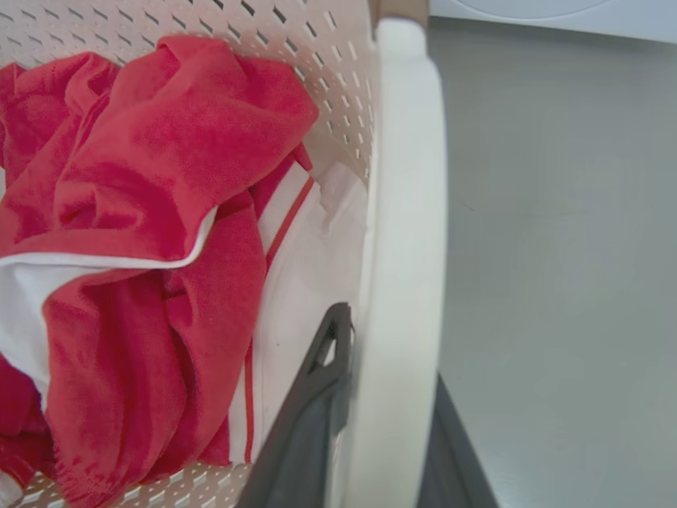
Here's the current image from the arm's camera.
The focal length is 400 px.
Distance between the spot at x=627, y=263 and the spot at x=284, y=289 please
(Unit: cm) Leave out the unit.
17
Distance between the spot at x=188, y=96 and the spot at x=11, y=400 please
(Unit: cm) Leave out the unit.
13
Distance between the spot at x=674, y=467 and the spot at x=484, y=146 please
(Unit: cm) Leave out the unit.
18
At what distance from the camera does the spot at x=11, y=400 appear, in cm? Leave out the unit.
15
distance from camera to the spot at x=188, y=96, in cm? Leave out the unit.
12
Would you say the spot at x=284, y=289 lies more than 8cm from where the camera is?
Yes.
